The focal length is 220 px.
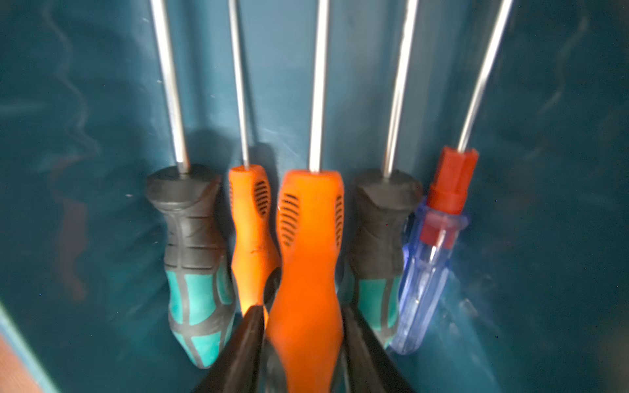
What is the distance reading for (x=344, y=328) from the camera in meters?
0.09

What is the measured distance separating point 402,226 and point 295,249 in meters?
0.04

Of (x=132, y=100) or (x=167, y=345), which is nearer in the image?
(x=132, y=100)

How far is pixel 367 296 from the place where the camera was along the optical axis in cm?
9.3

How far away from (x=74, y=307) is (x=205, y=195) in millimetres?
61

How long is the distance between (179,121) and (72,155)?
3.5 centimetres

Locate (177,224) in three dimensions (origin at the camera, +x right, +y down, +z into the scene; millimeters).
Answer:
(-53, 12, 91)

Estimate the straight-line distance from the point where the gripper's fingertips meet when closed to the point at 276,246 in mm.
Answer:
34

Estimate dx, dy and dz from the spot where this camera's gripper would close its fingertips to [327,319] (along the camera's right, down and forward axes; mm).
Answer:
(6, -12, -23)

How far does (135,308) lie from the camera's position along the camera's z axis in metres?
0.10

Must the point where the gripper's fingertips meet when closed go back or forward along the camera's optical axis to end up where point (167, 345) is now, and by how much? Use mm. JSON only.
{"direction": "forward", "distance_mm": 23}

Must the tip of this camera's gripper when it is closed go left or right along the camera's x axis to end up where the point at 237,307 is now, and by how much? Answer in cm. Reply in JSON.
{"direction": "left", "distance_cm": 3.8}

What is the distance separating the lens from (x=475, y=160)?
0.08 m

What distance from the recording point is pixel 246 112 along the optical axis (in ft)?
0.31

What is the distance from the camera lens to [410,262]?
102 mm

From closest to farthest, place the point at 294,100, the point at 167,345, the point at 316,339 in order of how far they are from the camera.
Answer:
the point at 316,339, the point at 294,100, the point at 167,345

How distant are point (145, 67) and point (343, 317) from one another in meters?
0.12

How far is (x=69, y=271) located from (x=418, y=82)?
14.4 centimetres

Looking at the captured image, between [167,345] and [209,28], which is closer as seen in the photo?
[209,28]

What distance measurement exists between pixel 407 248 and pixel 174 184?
0.10 m

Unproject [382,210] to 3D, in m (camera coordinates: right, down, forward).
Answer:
(0.028, 0.005, 0.082)

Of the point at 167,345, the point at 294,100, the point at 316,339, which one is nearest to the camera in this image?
the point at 316,339

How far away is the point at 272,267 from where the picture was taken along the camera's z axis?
0.10 metres

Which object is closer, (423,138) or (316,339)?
(316,339)

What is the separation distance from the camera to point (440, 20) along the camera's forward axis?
77 mm

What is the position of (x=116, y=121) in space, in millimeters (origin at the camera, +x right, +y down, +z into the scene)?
(-73, -26, 85)

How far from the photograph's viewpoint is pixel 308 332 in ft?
0.23
